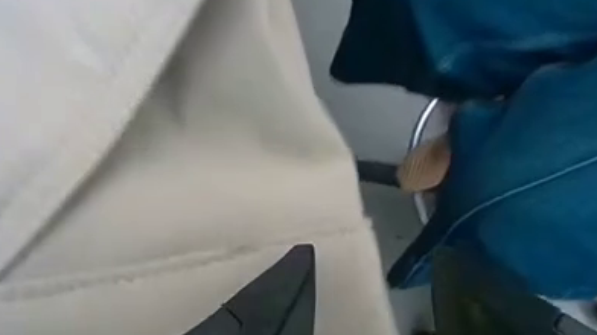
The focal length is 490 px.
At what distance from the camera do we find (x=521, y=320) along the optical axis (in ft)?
0.22

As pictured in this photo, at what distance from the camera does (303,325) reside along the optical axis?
3.36 inches

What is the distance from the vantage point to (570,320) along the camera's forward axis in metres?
0.07

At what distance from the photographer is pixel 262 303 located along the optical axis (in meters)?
0.07
